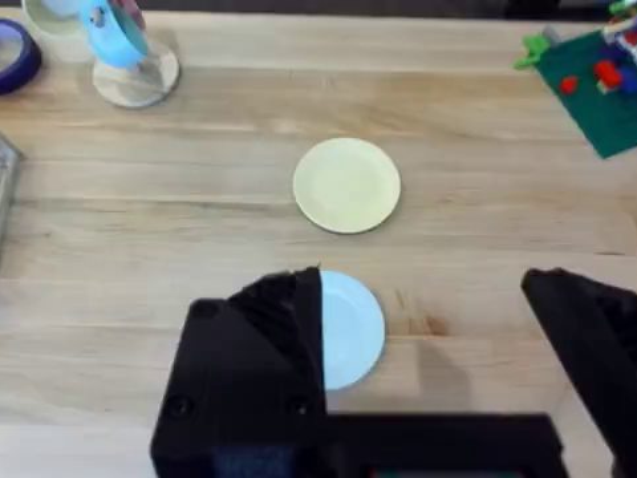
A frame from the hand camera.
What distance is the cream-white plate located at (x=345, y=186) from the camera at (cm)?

52.4 centimeters.

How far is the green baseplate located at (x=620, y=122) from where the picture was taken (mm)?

560 millimeters.

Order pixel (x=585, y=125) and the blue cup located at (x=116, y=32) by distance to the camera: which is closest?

The blue cup located at (x=116, y=32).

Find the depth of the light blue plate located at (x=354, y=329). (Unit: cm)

46.7 centimeters.

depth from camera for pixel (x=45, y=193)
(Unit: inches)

20.6 inches.

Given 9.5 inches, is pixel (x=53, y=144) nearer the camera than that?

Nope.

